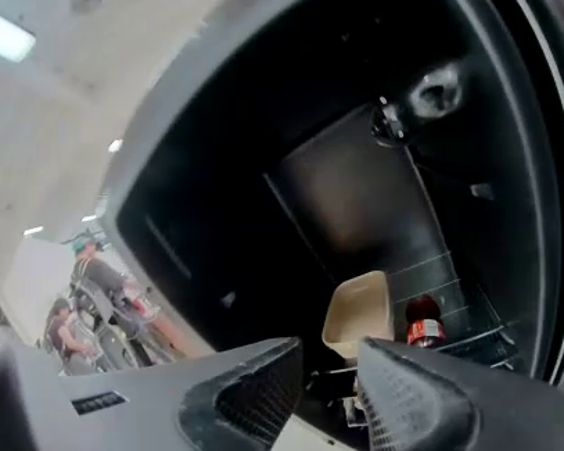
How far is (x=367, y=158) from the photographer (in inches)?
15.67

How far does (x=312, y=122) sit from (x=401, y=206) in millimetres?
250

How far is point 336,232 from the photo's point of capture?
0.48 meters

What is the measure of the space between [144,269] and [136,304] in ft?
7.30

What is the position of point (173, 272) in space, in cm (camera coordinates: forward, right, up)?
(27.5, -14.7, -6.1)

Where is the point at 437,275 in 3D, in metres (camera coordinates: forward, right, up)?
(0.403, 0.363, -0.118)

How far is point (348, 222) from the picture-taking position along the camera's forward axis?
0.46 metres

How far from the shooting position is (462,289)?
1.201 ft

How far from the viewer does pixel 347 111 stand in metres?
0.38

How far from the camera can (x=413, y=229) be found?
1.318 feet

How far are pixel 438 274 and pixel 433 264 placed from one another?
31mm

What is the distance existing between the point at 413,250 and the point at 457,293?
16.6cm

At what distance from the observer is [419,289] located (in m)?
0.43

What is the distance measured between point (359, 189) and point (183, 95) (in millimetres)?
369

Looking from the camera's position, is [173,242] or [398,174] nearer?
[173,242]

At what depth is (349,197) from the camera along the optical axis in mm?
440

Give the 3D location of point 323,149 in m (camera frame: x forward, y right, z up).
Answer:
(0.429, 0.084, 0.163)

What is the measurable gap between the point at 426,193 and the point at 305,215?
0.903 ft

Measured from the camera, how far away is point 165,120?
161 mm
